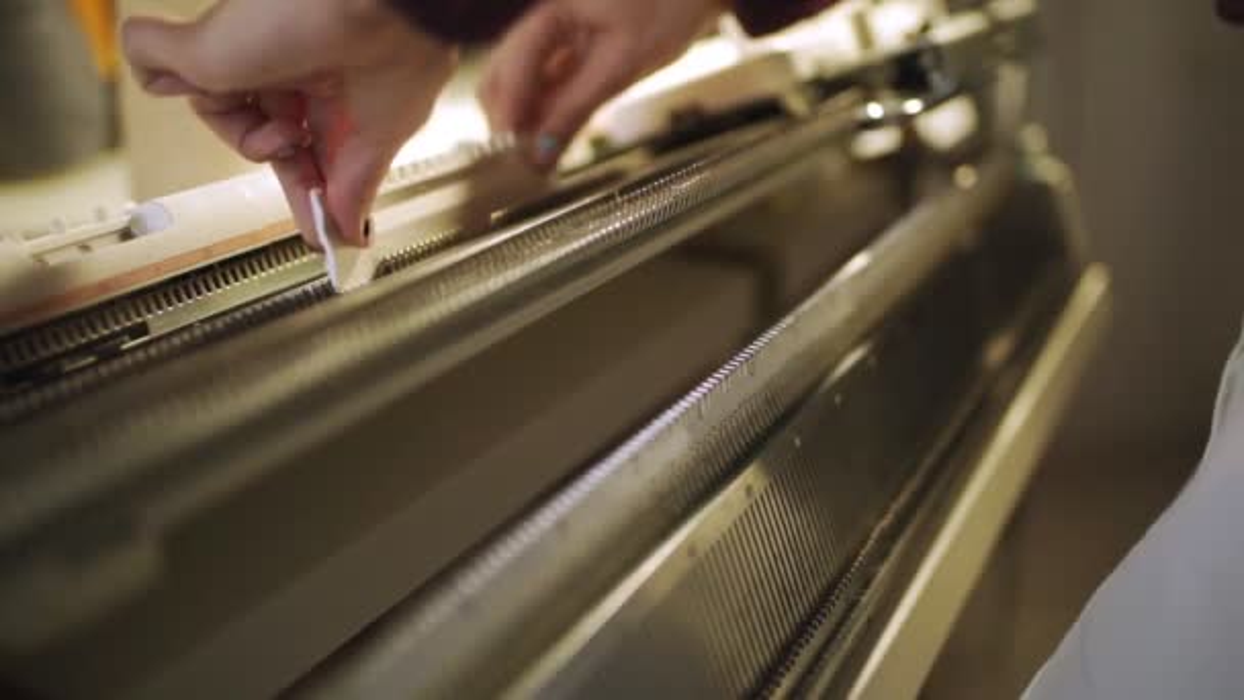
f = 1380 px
Q1. Next, the distance between pixel (473, 115) and the white plastic tool at (340, 252).
A1. ~182 mm

Q2. In the actual world, pixel (123, 305) is how far from pixel (187, 242)?
A2. ~33 mm

Q3. What's the distance from my viewpoint to the white plastic tool?
A3. ~510 mm

Q4. What depth does the camera see pixel (123, 305) at?
A4. ~489 mm

Q5. Report the depth value at pixel (473, 115).
A5. ~672 mm

Q6. Camera distance of pixel (451, 406)?
A6. ~632 mm

Q7. Pixel (187, 242) — depth?
A7. ~505 mm

